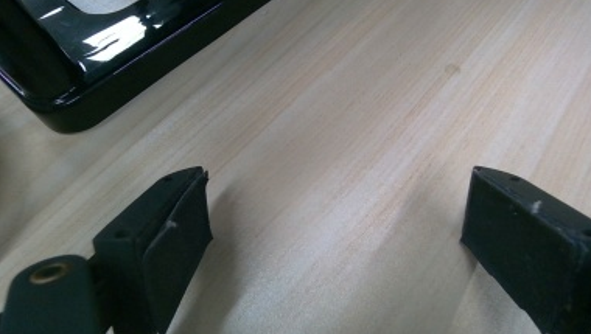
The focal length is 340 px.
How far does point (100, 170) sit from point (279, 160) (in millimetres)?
60

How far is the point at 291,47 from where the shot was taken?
141 mm

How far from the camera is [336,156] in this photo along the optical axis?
0.116m

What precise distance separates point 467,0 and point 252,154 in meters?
0.127

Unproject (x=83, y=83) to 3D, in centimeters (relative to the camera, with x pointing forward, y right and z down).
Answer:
(11.5, -7.2, -2.9)

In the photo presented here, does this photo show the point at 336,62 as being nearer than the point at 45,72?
No

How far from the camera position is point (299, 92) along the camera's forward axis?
13.0cm

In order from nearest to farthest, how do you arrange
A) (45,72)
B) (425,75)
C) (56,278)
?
(56,278) < (45,72) < (425,75)

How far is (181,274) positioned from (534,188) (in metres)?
0.081

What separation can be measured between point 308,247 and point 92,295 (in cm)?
6.0

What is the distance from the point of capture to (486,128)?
121 millimetres

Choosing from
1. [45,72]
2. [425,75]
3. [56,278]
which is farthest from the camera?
[425,75]

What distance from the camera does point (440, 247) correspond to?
3.95 inches

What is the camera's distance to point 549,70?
0.438ft

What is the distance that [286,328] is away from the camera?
9.1 centimetres

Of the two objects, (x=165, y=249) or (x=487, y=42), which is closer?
(x=165, y=249)

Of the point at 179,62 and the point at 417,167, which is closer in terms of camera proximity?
the point at 417,167

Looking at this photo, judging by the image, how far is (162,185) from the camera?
0.259ft

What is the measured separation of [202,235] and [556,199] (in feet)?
0.279

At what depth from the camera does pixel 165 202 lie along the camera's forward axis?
0.072 m

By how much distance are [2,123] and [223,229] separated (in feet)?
0.308

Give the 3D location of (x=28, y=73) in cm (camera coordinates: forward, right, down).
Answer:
(10.4, -8.2, -2.9)

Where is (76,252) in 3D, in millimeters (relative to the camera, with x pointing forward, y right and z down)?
(101, -65, 25)
